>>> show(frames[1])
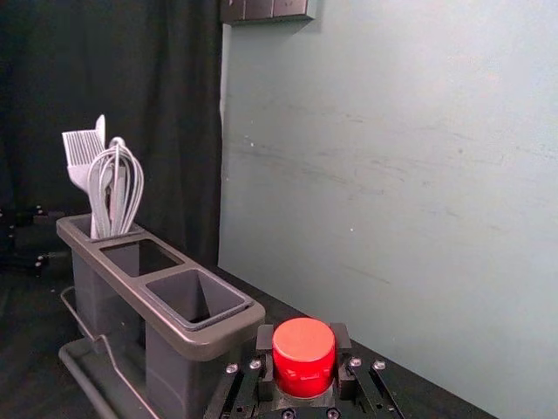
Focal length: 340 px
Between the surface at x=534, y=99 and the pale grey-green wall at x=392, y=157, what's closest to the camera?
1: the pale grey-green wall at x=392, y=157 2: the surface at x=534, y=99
2
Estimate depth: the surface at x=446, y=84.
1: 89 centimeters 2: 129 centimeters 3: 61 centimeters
3
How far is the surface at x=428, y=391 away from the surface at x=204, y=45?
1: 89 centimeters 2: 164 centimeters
1
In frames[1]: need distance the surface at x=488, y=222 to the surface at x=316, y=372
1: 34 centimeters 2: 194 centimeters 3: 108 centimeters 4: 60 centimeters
4
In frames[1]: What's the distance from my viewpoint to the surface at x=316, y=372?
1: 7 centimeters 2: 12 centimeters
2
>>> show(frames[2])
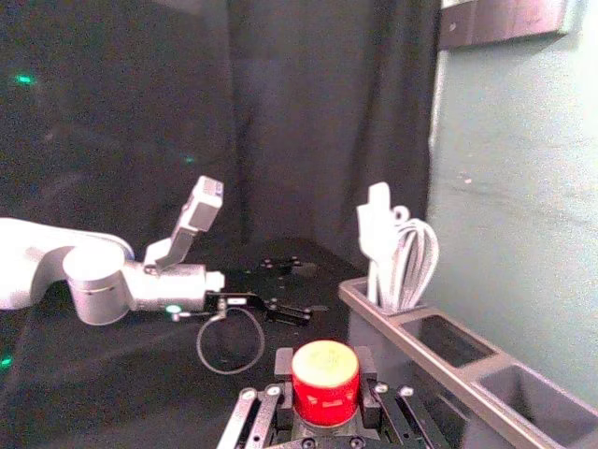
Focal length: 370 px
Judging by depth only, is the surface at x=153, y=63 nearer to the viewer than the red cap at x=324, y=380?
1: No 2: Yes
1
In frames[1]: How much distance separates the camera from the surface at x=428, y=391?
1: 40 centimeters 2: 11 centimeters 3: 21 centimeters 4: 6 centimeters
1
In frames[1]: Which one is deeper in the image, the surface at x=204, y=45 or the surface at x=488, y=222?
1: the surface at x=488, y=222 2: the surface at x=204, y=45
2
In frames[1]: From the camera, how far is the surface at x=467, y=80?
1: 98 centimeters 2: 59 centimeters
2
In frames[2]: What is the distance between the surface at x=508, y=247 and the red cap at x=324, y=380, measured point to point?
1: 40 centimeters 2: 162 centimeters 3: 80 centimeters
3
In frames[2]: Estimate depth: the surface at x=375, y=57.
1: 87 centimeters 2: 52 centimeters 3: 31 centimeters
1
